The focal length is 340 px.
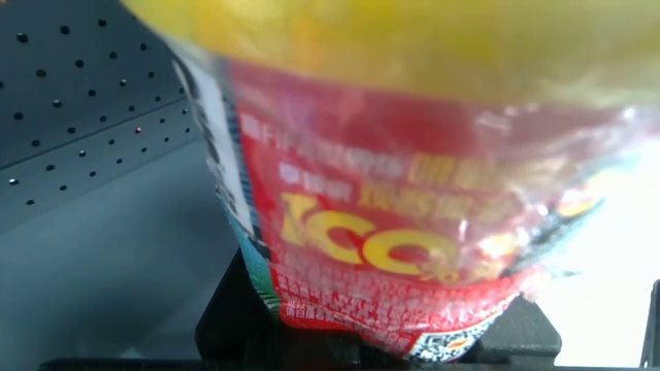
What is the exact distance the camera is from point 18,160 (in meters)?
0.254

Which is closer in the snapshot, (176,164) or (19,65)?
(19,65)

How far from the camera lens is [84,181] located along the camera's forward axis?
1.001 feet

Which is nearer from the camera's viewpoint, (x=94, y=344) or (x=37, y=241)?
(x=94, y=344)

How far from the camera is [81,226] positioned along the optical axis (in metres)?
0.290

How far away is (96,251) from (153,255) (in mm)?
44

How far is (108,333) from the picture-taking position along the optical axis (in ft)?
0.778

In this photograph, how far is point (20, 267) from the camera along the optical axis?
25.7 centimetres

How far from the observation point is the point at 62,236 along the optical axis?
0.919ft

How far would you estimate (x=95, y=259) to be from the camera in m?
0.272

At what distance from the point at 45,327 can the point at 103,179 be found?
5.39 inches

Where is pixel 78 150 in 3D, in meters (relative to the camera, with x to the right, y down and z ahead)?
(-0.211, -0.029, 0.286)

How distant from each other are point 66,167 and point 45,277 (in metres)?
0.091

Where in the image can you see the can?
(391,228)

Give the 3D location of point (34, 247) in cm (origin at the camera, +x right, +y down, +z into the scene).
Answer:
(-23.5, 5.1, 26.9)

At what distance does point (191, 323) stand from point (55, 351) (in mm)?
84

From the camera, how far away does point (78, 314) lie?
242 millimetres

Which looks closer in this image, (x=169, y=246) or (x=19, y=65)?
(x=19, y=65)
